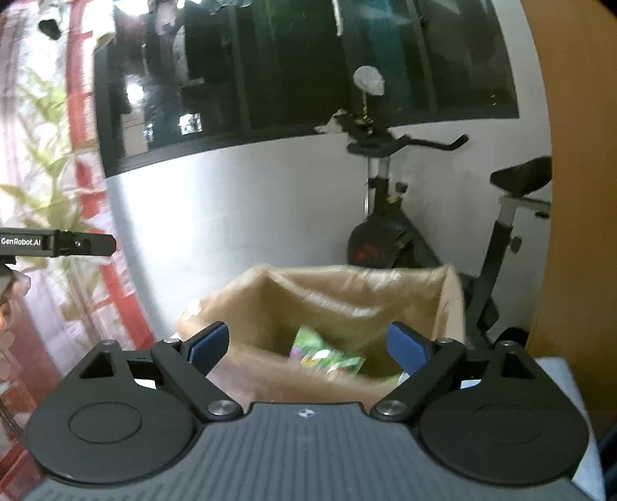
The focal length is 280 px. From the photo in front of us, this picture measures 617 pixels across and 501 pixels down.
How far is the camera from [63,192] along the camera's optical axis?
57.4 centimetres

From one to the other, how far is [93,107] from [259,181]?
0.84m

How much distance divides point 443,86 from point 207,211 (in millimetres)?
1272

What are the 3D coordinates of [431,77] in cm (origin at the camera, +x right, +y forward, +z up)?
(62.2, 114.4, 87.9)

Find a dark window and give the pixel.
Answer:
[308, 77]

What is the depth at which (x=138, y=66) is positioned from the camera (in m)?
1.03

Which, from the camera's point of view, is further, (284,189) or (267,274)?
(284,189)

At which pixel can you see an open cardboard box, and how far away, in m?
(451, 304), 0.259 m

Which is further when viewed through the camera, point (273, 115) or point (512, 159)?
point (273, 115)

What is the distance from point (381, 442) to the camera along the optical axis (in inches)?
1.78

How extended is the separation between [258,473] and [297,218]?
144.7 cm

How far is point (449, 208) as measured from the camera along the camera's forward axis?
119.8 centimetres

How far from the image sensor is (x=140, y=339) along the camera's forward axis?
0.83 meters

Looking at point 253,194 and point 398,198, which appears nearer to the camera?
point 398,198

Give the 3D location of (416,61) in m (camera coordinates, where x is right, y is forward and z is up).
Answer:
(0.586, 1.215, 1.028)

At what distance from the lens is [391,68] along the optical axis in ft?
4.58

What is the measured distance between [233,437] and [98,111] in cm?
153.3

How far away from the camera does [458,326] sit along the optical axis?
22.2 cm

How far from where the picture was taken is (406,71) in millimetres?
1315
